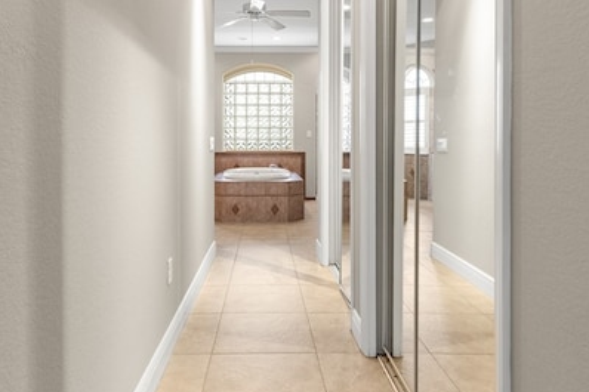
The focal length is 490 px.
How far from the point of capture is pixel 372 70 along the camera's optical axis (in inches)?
87.6

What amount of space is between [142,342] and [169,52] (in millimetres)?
1291

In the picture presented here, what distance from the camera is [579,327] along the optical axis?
842 mm

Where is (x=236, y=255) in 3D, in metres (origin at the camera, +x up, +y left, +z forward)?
(-0.51, 0.52, 4.31)

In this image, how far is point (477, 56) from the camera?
4.25ft

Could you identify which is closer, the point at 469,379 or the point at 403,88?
the point at 469,379

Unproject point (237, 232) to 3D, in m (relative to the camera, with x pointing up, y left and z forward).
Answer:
(-0.40, 0.64, 5.47)

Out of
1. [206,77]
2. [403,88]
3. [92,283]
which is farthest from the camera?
[206,77]

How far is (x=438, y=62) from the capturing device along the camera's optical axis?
1.56 m

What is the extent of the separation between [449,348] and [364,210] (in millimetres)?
821

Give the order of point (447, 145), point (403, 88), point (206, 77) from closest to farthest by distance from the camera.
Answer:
point (447, 145)
point (403, 88)
point (206, 77)

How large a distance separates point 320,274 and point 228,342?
55.8 inches

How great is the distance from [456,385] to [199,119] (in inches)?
94.4

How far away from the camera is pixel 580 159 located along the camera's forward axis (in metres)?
0.82

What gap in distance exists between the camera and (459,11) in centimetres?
139

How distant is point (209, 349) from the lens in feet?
7.55

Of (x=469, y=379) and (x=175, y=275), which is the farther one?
(x=175, y=275)

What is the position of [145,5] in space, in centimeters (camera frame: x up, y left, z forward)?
(71, 56, 178)

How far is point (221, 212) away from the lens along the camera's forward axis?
6.13 metres

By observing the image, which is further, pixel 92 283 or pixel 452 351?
pixel 452 351

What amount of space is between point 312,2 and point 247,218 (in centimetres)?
312

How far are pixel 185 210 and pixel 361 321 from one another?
1.14 metres

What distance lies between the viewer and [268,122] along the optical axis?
9258 millimetres
